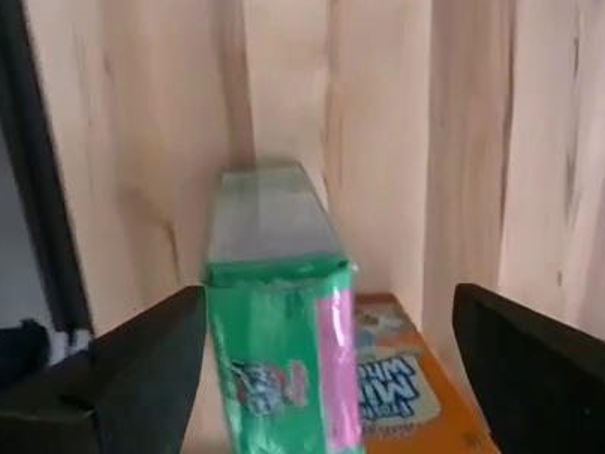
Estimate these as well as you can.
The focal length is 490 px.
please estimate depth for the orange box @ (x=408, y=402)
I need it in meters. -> 0.193 m.
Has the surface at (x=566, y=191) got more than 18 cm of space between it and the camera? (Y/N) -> Y.
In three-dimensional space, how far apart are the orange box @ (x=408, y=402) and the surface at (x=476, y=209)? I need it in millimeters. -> 122 mm.
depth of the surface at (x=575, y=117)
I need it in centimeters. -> 25.7 cm.
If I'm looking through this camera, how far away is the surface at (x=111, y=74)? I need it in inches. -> 8.8 in.
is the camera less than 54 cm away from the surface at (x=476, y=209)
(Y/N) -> Y.
